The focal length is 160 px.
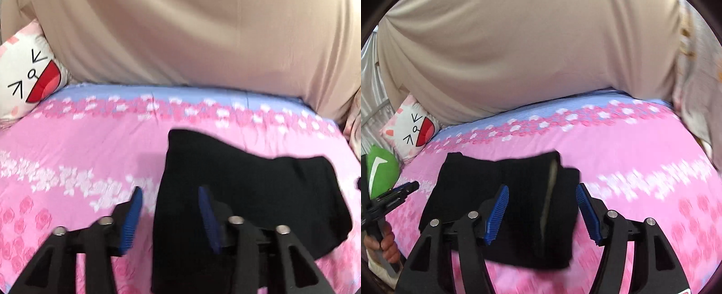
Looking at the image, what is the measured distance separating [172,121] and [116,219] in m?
0.322

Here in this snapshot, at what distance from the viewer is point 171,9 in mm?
288

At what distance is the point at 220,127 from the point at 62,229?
0.366 metres

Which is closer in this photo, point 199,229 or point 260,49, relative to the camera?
point 199,229

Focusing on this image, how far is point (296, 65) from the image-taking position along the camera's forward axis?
0.363m

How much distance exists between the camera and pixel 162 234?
17.0cm

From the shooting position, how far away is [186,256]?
0.145 m

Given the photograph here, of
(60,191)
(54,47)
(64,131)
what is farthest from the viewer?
(54,47)

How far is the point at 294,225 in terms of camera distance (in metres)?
0.166

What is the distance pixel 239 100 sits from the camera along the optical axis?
0.486 meters

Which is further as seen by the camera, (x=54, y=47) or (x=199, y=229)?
(x=54, y=47)

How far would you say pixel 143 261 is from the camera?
0.526 ft

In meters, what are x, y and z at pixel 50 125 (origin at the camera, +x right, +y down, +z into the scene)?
(-0.363, -0.062, 0.347)

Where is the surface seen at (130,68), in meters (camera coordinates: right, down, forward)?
(-0.158, -0.255, 0.466)

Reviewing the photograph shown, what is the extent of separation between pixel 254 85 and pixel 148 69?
13.63 inches

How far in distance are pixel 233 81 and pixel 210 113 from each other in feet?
0.497

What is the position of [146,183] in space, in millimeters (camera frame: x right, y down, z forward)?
(-53, 58, 250)

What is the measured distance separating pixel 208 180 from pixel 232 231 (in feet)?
0.466

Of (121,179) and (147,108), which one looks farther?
(147,108)

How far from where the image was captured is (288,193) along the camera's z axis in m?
0.200

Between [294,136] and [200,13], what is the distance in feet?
1.332

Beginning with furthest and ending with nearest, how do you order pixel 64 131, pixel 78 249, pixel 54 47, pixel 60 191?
pixel 54 47, pixel 64 131, pixel 60 191, pixel 78 249

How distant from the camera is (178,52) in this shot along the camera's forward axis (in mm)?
392
